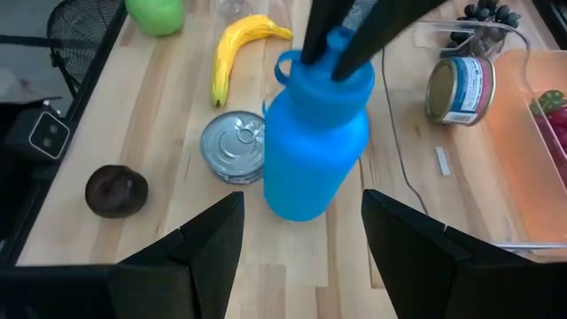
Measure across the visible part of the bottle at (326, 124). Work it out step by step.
True size: about 6.5 cm
Opposite edges: (265, 118), (367, 129)
Size in pixels = sqrt((367 - 265)^2 + (129 - 118)^2) = 103 px
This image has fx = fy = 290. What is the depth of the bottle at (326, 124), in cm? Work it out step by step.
Depth = focal length * true size / size in pixels = 290 * 6.5 / 103 = 18.3 cm
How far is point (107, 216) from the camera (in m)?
0.285
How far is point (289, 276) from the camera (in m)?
0.294
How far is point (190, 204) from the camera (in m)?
0.326
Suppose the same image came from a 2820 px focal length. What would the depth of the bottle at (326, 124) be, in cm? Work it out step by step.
Depth = focal length * true size / size in pixels = 2820 * 6.5 / 103 = 178.0 cm
